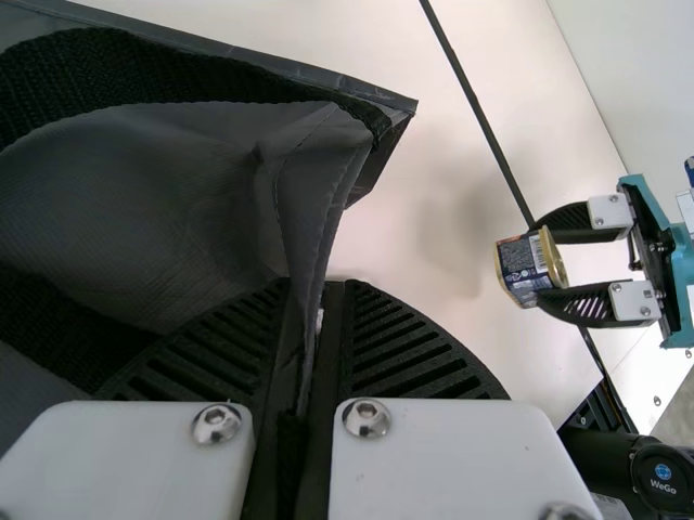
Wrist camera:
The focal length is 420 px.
What's the z-distance of pixel (534, 56) from the camera, in m? A rough figure will do. That's 0.66 metres.
Depth to pixel (428, 63), please. Give it in m. A rough figure will do. Its depth is about 0.54 metres.
closest to cam between pixel (625, 421) and pixel (348, 70)? Pixel (348, 70) sits closer.
Which is nearest the camera out of pixel (452, 250) and pixel (223, 38)? I'd say pixel (223, 38).
What distance separates pixel (428, 63) from pixel (223, 38), in m? A rough figure will do. They're about 0.26 metres apart.
